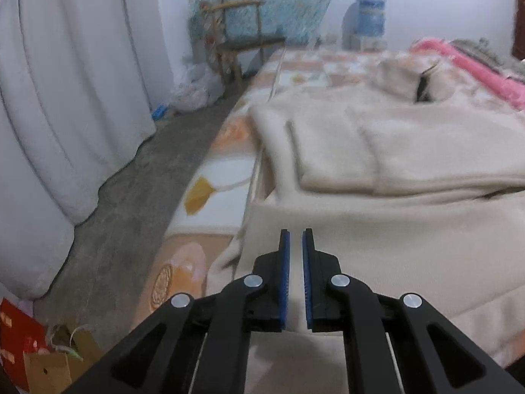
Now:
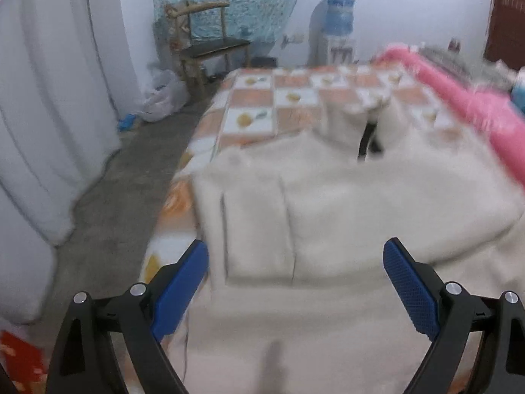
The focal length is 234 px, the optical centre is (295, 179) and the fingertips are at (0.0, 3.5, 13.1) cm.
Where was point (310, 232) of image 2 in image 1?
[388, 148]
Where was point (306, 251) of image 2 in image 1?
[387, 161]
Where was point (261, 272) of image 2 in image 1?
[340, 175]
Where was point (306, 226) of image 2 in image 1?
[384, 143]
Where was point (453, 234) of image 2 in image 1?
[513, 167]
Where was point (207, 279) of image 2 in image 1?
[272, 192]
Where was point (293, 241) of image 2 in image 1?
[372, 153]
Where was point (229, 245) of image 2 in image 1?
[301, 155]
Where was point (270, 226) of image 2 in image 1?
[344, 142]
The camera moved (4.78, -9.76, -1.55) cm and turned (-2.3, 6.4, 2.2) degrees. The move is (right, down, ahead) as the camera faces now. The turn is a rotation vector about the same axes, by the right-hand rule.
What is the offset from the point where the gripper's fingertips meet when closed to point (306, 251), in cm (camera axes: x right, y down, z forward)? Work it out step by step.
Match in image 1: (387, 161)
Lens distortion: small
Without the rotation = (387, 161) rotated by (2.3, -6.4, -2.2) degrees = (357, 149)
Shift in y = 149 - 251 = -102 px
Pixels from centre = 149 - 179 = -30 px
Depth = (focal length * move down - pixels from centre * move ahead) / shift = (234 * (-9.76) - (-30) * (-1.55)) / (-102) = (-2283.84 - 46.5) / (-102) = -2330.34 / (-102) = 22.8 cm
Right of the camera ~ 1.0 cm
Down from the camera ~ 7.2 cm
Offset = (right, down, depth) - fingertips = (1.0, 7.2, 22.8) - (0.0, 3.5, 13.1) = (1.0, 3.7, 9.7) cm
If I closed now, would that point be between the fingertips? no
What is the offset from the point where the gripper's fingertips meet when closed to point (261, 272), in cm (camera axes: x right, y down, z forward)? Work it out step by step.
Match in image 1: (340, 175)
Lens distortion: small
Without the rotation = (340, 175) rotated by (2.3, -6.4, -2.2) degrees = (313, 165)
Shift in y = 165 - 272 = -107 px
Pixels from centre = 165 - 179 = -14 px
Depth = (focal length * move down - pixels from centre * move ahead) / shift = (234 * (-9.76) - (-14) * (-1.55)) / (-107) = (-2283.84 - 21.7) / (-107) = -2305.54 / (-107) = 21.5 cm
Right of the camera ~ -3.4 cm
Down from the camera ~ 9.0 cm
Offset = (right, down, depth) - fingertips = (-3.4, 9.0, 21.5) - (0.0, 3.5, 13.1) = (-3.4, 5.5, 8.4) cm
If I closed now, would that point be between the fingertips? no
